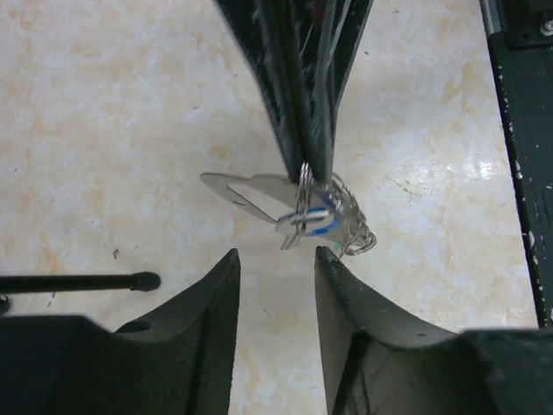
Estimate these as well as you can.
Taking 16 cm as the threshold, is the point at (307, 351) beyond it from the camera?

yes

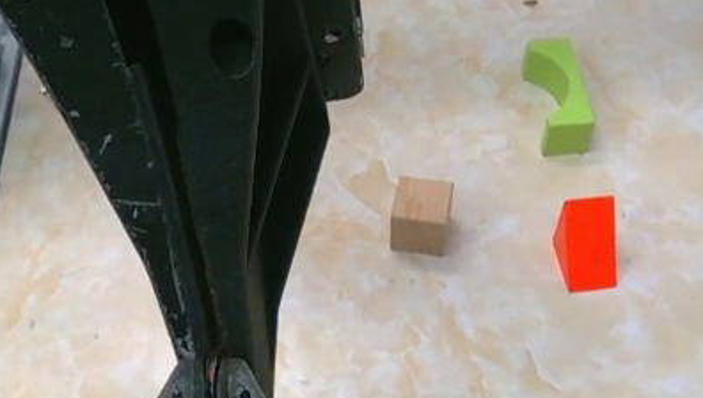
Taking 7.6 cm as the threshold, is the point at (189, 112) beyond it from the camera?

yes

